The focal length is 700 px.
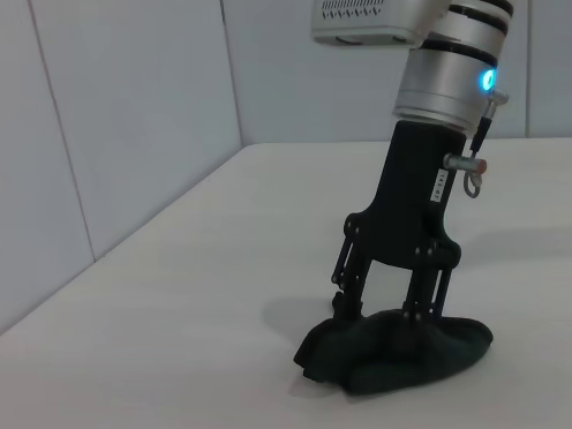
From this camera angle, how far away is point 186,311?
0.59 metres

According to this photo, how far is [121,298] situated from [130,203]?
0.16 metres

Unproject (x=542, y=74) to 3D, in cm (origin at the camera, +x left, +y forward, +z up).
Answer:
(-30.9, 87.9, 16.9)

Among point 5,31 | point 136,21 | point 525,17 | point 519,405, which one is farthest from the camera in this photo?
point 525,17

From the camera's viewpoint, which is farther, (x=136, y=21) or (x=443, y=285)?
(x=136, y=21)

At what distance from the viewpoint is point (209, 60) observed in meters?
0.92

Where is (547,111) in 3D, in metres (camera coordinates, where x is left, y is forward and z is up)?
(-0.322, 0.899, 0.128)

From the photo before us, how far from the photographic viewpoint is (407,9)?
389 millimetres

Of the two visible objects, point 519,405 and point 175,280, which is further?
point 175,280

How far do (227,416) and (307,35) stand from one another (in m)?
0.60

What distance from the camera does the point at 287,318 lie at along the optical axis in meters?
0.57

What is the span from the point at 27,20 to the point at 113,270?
24.2cm

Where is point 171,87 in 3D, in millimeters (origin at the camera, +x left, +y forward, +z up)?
(136, 833, 152)

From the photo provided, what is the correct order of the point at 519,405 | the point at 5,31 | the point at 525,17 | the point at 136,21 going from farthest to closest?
the point at 525,17 → the point at 136,21 → the point at 5,31 → the point at 519,405

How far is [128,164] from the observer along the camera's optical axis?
757mm

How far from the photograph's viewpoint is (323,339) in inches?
18.01

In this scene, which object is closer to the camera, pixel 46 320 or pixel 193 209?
pixel 46 320

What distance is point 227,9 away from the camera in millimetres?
947

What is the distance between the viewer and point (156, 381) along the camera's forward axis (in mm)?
503

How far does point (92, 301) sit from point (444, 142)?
35.1cm

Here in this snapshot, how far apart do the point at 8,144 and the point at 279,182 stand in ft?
1.17

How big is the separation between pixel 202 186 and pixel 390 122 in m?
0.27

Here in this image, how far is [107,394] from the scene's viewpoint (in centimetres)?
49.3
